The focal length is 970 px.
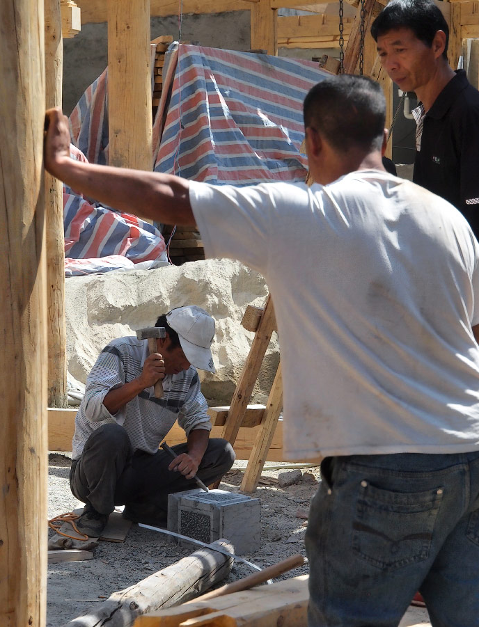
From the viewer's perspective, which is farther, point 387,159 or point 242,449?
point 242,449

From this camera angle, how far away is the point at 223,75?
1056 centimetres

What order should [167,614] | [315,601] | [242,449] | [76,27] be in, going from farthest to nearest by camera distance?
[76,27], [242,449], [167,614], [315,601]

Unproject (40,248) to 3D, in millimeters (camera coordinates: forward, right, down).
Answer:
(2310, -474, -155)

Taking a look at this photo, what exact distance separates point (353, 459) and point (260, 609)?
4.10 feet

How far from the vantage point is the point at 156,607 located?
3.66 m

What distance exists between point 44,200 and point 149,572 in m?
2.65

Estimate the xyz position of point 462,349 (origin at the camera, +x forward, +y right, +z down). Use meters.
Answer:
(2.11, 0.49, 0.08)

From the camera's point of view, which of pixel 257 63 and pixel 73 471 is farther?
pixel 257 63

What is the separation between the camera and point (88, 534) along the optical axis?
16.3 feet

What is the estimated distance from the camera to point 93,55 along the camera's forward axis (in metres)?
14.7

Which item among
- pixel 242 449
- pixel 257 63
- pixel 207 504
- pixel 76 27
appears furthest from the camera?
pixel 257 63

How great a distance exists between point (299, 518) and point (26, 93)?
12.4 ft

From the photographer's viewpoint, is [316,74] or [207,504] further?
[316,74]

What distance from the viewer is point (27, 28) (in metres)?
2.24

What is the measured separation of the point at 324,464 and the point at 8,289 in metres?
0.82

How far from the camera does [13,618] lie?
89.7 inches

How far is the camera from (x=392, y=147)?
15.2 meters

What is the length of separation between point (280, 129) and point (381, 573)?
9.38 meters

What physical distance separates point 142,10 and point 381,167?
7.41m

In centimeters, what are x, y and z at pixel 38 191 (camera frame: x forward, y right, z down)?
(228, -47, -29)

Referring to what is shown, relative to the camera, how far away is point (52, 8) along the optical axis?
7.22m

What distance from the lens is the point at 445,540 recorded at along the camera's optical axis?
215 cm
